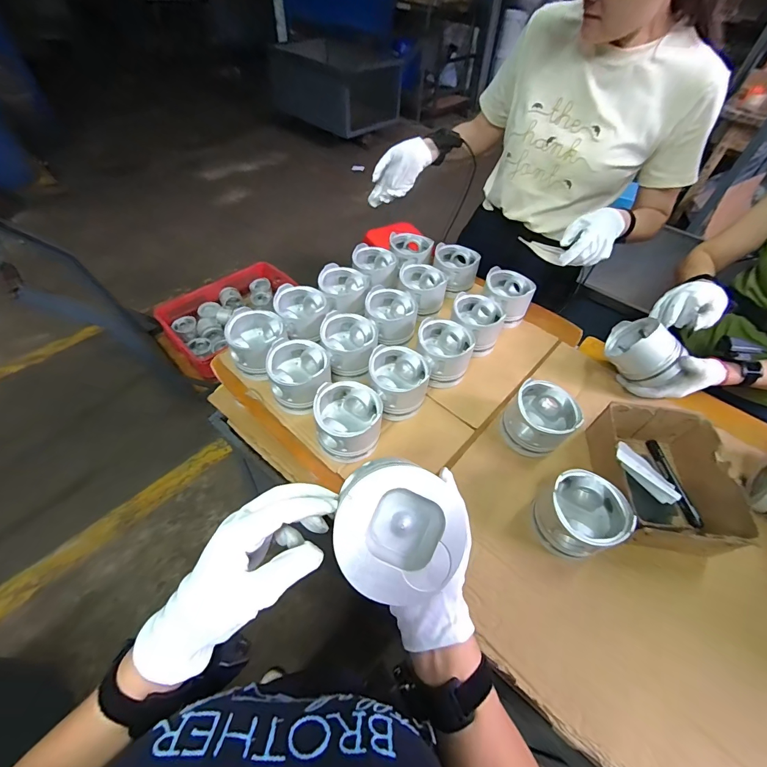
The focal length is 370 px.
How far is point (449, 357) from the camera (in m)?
0.659
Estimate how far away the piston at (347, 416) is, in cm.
58.9
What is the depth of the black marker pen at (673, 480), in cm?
59.9
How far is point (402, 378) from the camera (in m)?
0.607
